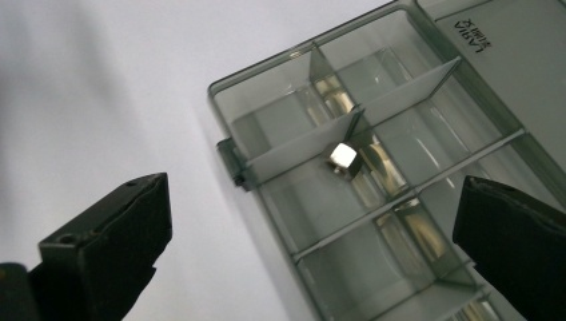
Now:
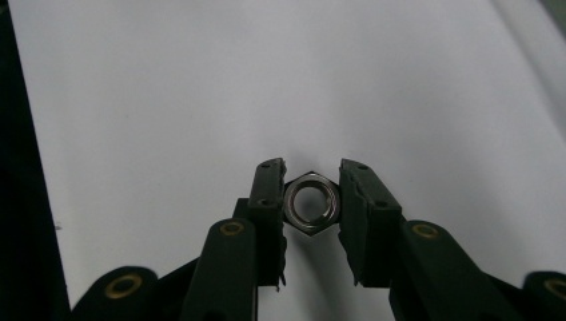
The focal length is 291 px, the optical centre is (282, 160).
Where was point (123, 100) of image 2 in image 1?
out of view
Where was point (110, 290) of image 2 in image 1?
on the gripper
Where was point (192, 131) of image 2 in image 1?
out of view
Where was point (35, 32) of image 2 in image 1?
out of view
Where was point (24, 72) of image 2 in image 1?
out of view
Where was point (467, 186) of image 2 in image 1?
out of view
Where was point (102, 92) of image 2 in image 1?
out of view
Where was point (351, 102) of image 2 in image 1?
out of view
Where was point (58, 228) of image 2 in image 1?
out of view
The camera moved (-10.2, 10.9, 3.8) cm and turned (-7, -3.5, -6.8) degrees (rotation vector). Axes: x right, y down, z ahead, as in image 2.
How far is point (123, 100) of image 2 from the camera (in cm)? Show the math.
In image 1: out of view, so can't triangulate
Depth by eye ≈ 13.8 cm
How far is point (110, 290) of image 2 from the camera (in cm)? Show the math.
In image 1: it moves with the camera, so can't triangulate
Depth by eye ≈ 5.5 cm
